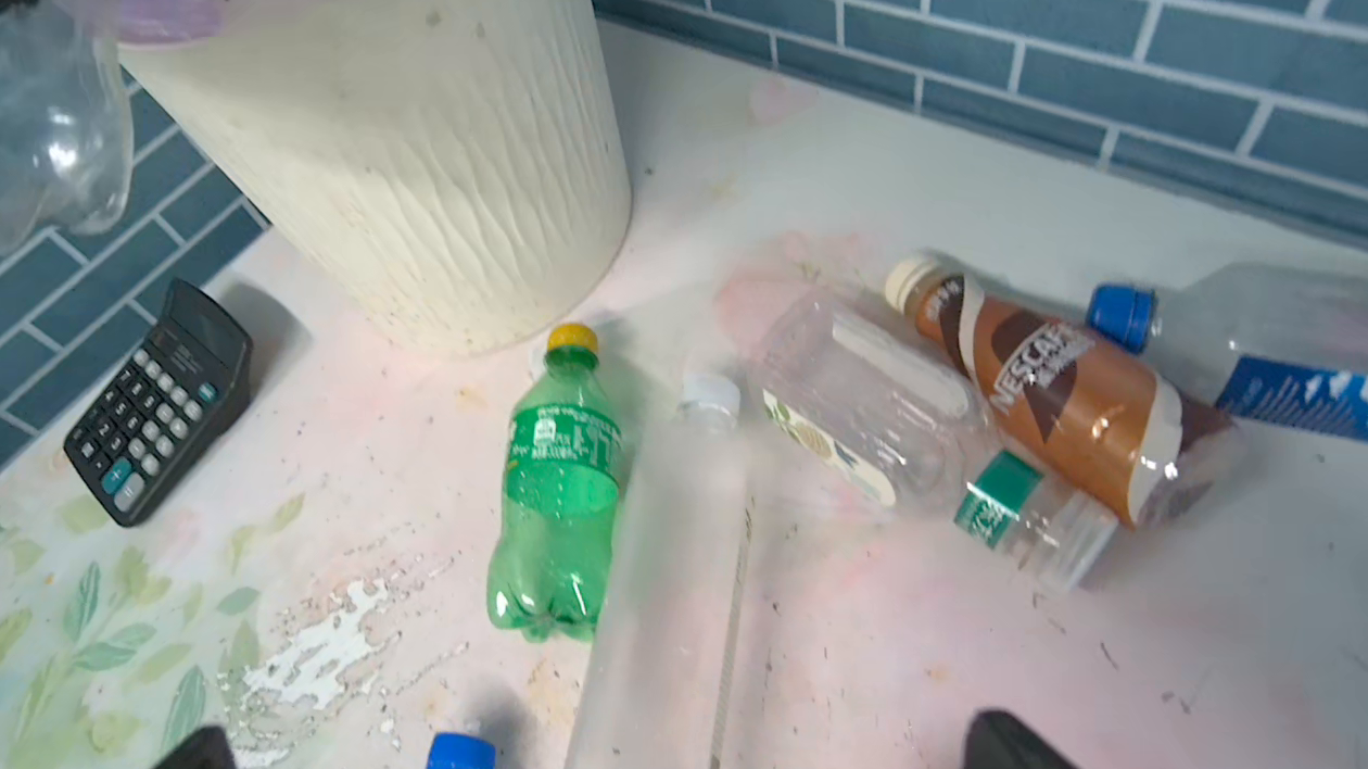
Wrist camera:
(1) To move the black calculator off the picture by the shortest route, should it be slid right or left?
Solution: left
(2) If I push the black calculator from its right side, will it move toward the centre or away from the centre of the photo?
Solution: away from the centre
